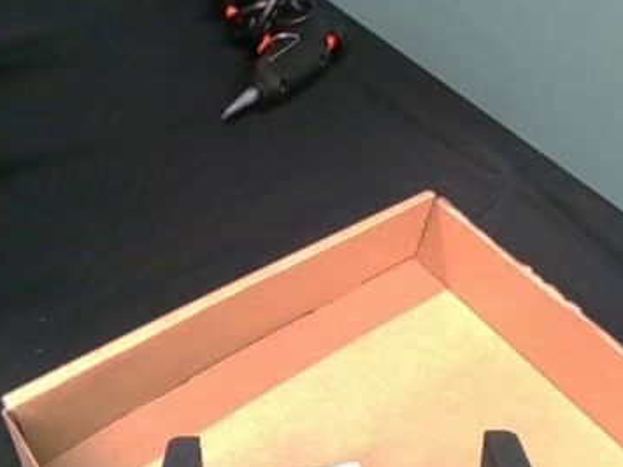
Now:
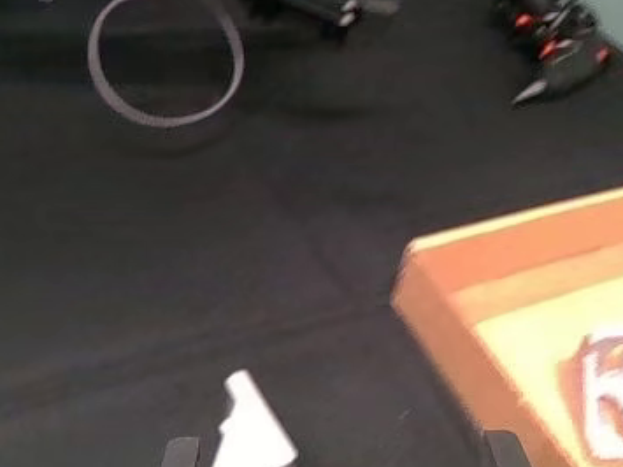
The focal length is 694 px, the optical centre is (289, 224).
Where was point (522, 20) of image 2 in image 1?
[229, 11]
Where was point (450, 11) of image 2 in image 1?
[157, 5]
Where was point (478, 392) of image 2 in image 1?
out of view
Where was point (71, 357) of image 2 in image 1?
out of view
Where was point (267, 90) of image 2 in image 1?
out of view
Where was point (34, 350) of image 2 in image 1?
out of view
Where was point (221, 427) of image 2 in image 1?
out of view
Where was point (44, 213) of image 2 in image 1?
out of view
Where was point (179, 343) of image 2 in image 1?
out of view
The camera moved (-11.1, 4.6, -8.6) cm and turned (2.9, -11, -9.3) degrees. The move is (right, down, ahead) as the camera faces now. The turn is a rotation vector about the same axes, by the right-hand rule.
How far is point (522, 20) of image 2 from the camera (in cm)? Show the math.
In image 1: (229, 11)
Lens distortion: small
Without the rotation = (229, 11) rotated by (-2.9, 11, 9.3) degrees = (394, 52)
Disparity in x = 394 - 522 = -128 px
Pixels from centre = 394 - 289 = 105 px
Depth = (focal length × move right - pixels from centre × move ahead) / disparity = (694 × (-11.1) - 105 × (-8.6)) / (-128) = (-7703.4 - (-903)) / (-128) = -6800.4 / (-128) = 53.1 cm
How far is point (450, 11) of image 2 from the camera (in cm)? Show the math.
In image 1: (157, 5)
Lens distortion: small
Without the rotation = (157, 5) rotated by (-2.9, 11, 9.3) degrees = (325, 38)
Disparity in x = 325 - 450 = -125 px
Pixels from centre = 325 - 289 = 36 px
Depth = (focal length × move right - pixels from centre × move ahead) / disparity = (694 × (-11.1) - 36 × (-8.6)) / (-125) = (-7703.4 - (-309.6)) / (-125) = -7393.8 / (-125) = 59.2 cm
